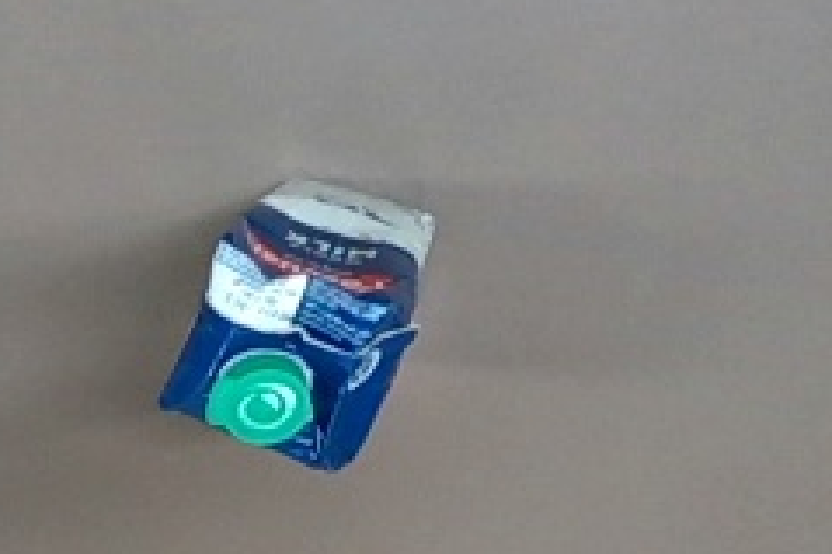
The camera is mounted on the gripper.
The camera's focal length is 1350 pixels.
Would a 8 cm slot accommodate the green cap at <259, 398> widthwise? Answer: Yes.
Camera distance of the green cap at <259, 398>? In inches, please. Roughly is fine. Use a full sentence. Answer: The green cap at <259, 398> appears at a camera distance of 18 in.
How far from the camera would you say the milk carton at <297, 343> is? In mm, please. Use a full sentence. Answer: The camera sees the milk carton at <297, 343> at a depth of 449 mm.
